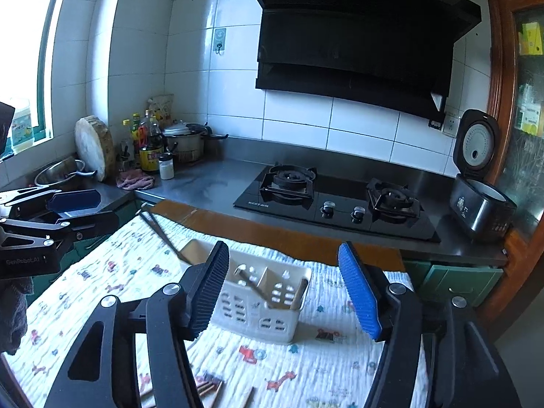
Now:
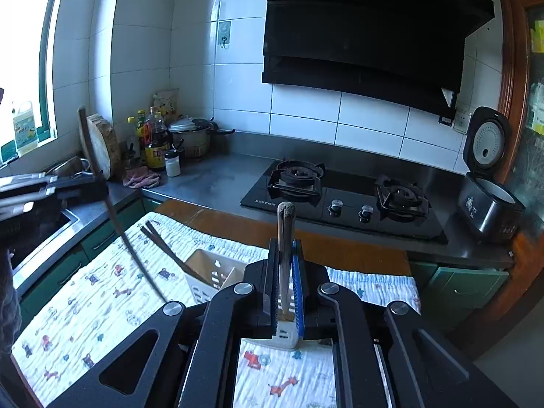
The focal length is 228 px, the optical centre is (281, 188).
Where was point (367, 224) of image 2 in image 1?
[359, 224]
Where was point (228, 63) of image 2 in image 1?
[223, 69]
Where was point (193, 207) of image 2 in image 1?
[186, 207]
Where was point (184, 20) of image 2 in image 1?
[181, 26]
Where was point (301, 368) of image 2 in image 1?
[298, 363]
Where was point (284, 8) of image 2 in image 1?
[278, 16]
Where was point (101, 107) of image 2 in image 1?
[97, 109]
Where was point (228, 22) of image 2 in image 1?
[223, 30]
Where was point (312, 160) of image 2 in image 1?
[304, 165]
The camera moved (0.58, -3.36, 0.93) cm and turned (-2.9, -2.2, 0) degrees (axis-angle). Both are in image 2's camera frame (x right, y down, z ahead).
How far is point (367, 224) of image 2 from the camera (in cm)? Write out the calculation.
In image 1: (359, 224)
Lens distortion: small
With the camera's turn undone = (359, 224) rotated by (2.9, 2.2, 0) degrees = (368, 213)
Disparity in y = 213 - 224 = -11 px
Pixels from centre = 213 - 188 = 25 px
Depth = (focal length * move down - pixels from centre * move ahead) / disparity = (228 * (-3.36) - 25 * 0.93) / (-11) = (-766.08 - 23.25) / (-11) = -789.33 / (-11) = 71.8 cm
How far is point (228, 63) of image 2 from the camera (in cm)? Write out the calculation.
In image 1: (223, 69)
Lens distortion: too large to triangulate
Depth by eye ~ 100.4 cm
